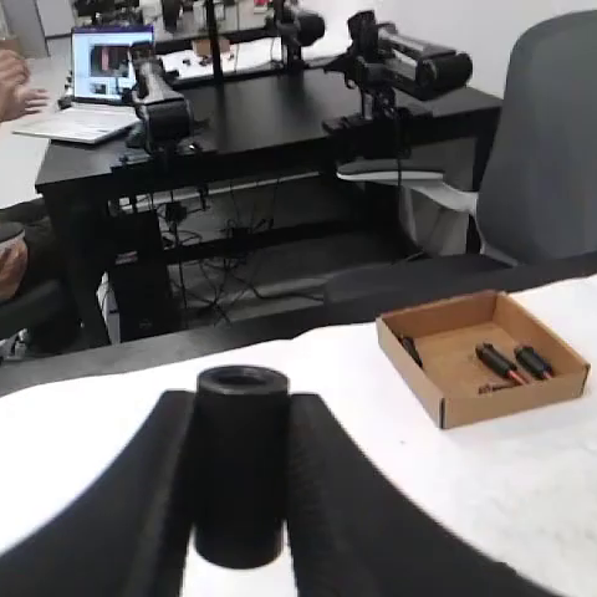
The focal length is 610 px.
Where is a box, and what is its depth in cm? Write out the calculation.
Location: (483, 398)
Opposite edges: (400, 375), (558, 337)
Apparent size = √((558 − 400)² + (375 − 337)²) = 163 px
True size ≈ 16.4 cm
Distance = focal length × true size / apparent size = 610 × 16.4 / 163 = 61.4 cm
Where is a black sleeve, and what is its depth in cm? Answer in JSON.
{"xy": [240, 478], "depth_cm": 10.6}
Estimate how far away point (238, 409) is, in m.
0.105
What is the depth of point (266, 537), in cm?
10.9
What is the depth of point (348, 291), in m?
1.421
